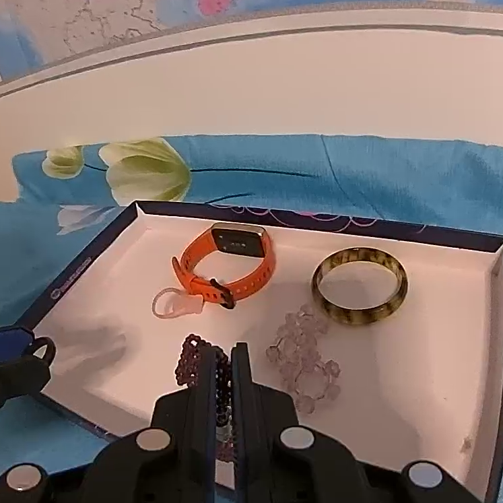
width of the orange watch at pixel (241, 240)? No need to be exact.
7 cm wide.
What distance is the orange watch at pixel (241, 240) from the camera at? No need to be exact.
Close to 29 cm.
